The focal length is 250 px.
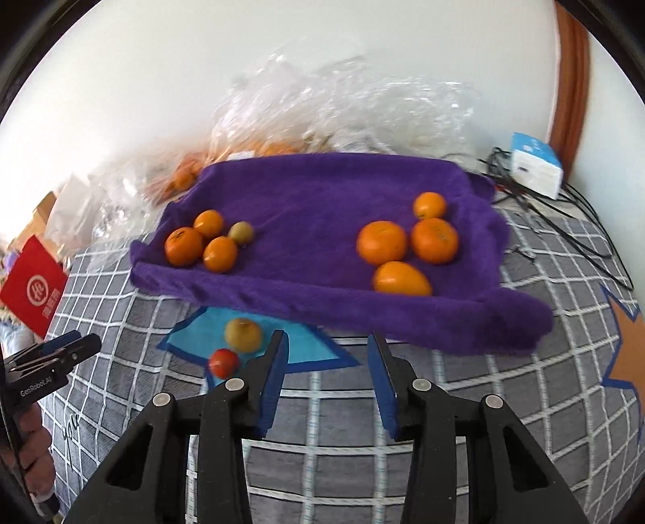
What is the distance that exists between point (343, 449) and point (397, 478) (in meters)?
0.040

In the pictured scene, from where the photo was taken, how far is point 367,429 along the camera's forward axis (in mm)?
132

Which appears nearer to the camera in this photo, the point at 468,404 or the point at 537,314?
the point at 468,404

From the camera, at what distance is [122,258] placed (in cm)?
26.8

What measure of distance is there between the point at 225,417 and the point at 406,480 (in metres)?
0.122

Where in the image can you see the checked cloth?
(322, 463)

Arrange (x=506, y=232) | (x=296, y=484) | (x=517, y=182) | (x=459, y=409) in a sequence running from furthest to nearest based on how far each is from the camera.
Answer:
(x=517, y=182)
(x=506, y=232)
(x=296, y=484)
(x=459, y=409)

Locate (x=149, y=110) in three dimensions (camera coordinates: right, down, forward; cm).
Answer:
(-37.4, -34.7, 33.5)

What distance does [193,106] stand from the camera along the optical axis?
0.346 m

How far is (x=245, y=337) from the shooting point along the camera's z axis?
16.6 cm

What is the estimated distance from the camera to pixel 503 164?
0.330 meters

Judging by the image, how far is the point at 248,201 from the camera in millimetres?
297

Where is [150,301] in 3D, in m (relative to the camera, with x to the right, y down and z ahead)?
(-0.190, 0.029, 0.218)

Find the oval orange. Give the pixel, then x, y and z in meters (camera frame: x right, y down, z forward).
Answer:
(403, 277), at (0.053, 0.002, 0.167)

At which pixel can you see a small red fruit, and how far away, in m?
[224, 361], 0.155 m

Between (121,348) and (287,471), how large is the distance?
201mm

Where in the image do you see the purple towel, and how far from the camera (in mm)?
(322, 201), 276 mm

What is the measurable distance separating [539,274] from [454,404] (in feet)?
0.641

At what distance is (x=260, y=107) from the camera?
32.7 centimetres

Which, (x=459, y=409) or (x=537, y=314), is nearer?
(x=459, y=409)

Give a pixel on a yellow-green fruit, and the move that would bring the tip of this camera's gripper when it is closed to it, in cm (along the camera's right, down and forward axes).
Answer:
(242, 334), offset (-6.1, 0.6, 3.6)

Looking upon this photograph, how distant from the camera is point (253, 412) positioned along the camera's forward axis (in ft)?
0.219
